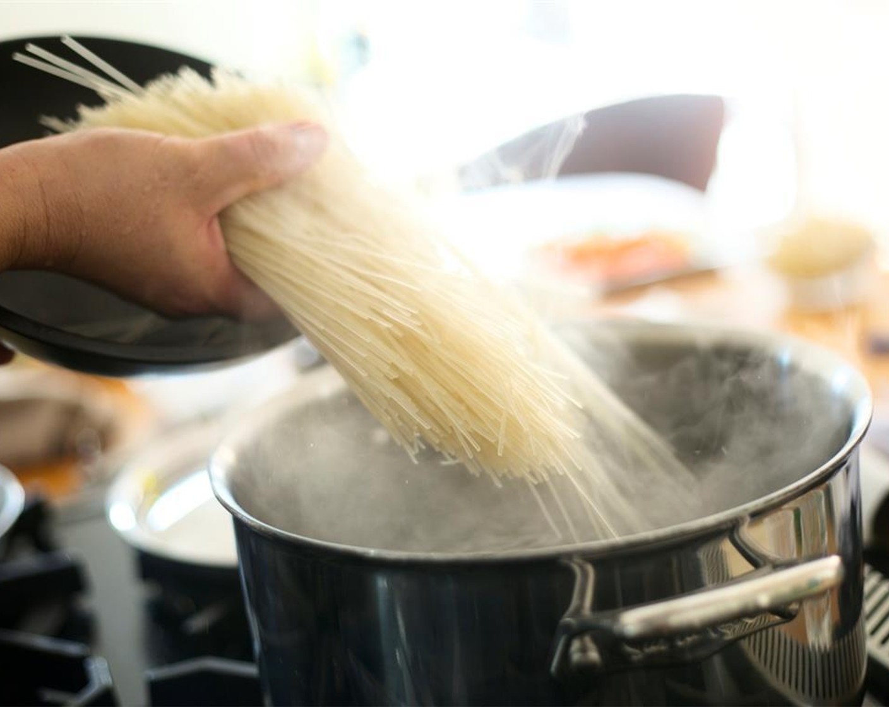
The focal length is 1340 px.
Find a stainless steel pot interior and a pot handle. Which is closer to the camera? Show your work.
Stainless steel pot interior: pixel (464, 515), depth ≈ 61.4 cm
Pot handle: pixel (684, 617), depth ≈ 42.3 cm
Depths: 42.3 < 61.4
Closer: pot handle
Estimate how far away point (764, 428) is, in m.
0.592
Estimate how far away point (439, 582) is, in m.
0.442
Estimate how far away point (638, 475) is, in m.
0.597
